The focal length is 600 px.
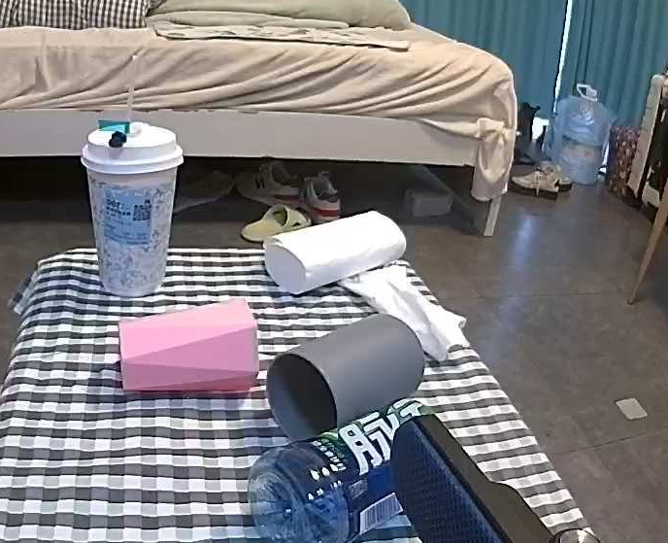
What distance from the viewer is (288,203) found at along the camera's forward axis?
1945 mm

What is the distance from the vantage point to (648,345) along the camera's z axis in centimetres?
162.5

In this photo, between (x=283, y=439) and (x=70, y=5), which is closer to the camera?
(x=283, y=439)

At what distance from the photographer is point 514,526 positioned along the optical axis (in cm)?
8.5

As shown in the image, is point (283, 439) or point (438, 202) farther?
point (438, 202)

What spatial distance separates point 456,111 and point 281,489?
65.85 inches

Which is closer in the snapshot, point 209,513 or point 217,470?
point 209,513

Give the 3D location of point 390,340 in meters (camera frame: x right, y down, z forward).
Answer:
(0.041, 0.048, 0.421)

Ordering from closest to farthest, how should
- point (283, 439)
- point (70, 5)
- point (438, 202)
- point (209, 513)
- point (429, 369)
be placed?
point (209, 513), point (283, 439), point (429, 369), point (70, 5), point (438, 202)

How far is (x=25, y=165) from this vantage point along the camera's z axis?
5.821ft

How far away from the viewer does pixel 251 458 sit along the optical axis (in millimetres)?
383

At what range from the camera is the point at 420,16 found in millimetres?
3246

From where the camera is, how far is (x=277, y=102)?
1.64 metres

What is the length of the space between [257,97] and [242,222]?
417mm

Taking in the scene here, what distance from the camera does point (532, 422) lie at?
1.26 meters

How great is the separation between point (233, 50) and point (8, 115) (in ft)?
2.15

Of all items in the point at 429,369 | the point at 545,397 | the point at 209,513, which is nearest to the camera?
the point at 209,513

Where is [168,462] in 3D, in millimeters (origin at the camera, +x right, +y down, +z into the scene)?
(-101, 124, 360)

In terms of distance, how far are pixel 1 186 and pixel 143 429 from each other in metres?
1.73

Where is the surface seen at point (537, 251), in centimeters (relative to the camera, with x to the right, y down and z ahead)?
(74.0, -6.4, 205.7)

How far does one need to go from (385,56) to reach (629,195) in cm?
173.3

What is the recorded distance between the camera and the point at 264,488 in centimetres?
32.3

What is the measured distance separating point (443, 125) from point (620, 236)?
1084 mm
